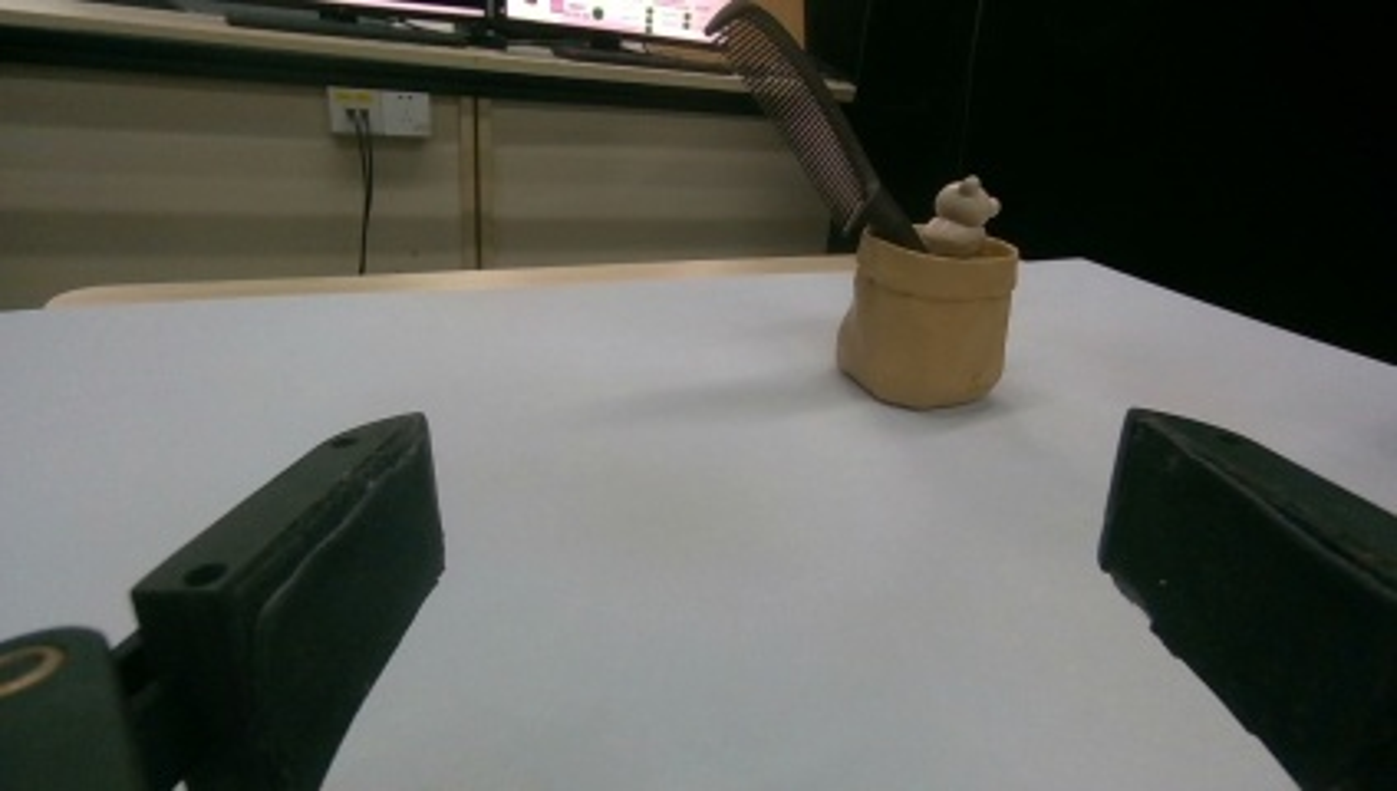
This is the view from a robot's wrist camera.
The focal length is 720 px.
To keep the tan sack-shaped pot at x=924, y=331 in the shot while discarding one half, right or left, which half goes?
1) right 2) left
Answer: 2) left
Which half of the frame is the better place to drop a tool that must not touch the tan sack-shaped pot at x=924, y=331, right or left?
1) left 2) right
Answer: 1) left
